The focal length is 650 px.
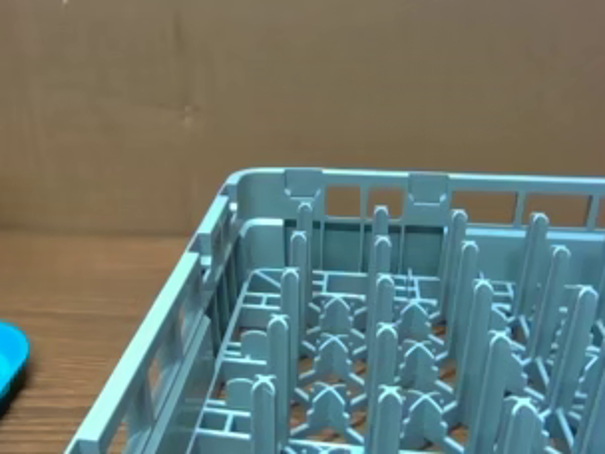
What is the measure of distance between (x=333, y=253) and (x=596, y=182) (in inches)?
7.55

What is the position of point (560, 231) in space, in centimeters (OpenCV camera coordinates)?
(18.3, 0.4, 48.0)

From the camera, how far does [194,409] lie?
1.115 feet

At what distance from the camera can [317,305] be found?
485 mm

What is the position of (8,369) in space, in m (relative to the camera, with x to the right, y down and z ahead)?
(-0.196, 0.095, 0.409)

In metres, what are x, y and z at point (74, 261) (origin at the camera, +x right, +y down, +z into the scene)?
(-0.211, 0.032, 0.581)

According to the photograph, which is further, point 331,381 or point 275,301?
point 275,301

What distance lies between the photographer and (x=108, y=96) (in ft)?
1.927

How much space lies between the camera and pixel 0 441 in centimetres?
35.8

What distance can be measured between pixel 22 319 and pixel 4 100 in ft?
0.751

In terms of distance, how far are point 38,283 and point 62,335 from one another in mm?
97

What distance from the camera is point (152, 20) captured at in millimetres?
561

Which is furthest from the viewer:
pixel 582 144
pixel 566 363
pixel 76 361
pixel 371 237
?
pixel 582 144

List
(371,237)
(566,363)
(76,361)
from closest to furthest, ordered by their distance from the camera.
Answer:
(566,363) → (76,361) → (371,237)

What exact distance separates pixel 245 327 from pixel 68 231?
0.279 metres

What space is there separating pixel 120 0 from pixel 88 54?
0.056m

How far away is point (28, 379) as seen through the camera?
0.414m

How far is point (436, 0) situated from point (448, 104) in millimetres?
86

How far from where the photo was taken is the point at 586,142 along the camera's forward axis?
587mm

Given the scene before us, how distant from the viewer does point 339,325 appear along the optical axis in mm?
461

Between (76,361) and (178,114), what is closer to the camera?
(76,361)

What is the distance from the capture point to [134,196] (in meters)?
0.623

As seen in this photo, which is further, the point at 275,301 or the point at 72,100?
the point at 72,100
